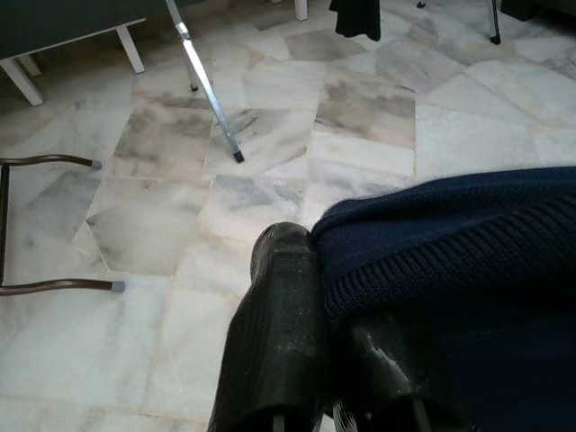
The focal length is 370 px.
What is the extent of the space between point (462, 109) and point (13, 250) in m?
1.300

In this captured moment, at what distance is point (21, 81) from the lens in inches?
47.81

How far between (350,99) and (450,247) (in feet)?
3.878

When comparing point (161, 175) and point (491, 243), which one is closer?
point (491, 243)

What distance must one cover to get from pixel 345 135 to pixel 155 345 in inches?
29.17

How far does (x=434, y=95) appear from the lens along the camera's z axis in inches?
45.02

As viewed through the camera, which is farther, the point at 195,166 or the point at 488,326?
the point at 195,166

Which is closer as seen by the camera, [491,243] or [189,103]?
[491,243]

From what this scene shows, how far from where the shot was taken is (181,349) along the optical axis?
73.2 cm

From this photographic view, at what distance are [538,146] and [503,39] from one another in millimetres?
572

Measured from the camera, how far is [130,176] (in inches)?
40.40

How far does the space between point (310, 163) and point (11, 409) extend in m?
0.844

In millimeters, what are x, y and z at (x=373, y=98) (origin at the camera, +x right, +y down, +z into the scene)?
(263, -375, 1159)

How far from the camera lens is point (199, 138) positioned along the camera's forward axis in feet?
3.629

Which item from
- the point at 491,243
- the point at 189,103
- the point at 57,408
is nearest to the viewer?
the point at 491,243

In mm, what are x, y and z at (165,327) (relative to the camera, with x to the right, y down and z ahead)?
(-267, 237, 761)

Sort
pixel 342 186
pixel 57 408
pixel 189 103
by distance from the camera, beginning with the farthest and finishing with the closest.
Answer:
pixel 189 103
pixel 342 186
pixel 57 408

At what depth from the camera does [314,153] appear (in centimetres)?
102.7

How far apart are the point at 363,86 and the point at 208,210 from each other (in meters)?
0.672

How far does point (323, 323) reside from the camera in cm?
5.6

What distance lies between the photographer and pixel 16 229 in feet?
3.082

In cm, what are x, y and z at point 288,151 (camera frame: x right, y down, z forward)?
(-0.8, -18.3, 104.0)

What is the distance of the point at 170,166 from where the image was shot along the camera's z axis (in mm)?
1038
